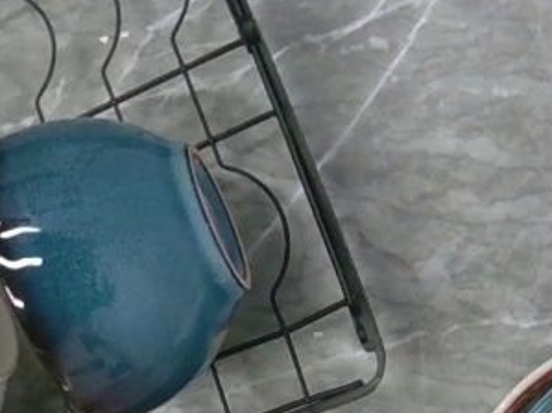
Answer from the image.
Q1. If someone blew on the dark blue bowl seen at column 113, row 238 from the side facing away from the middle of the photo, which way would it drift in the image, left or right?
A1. right

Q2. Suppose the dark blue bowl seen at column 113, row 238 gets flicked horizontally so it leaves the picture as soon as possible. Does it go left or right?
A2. left

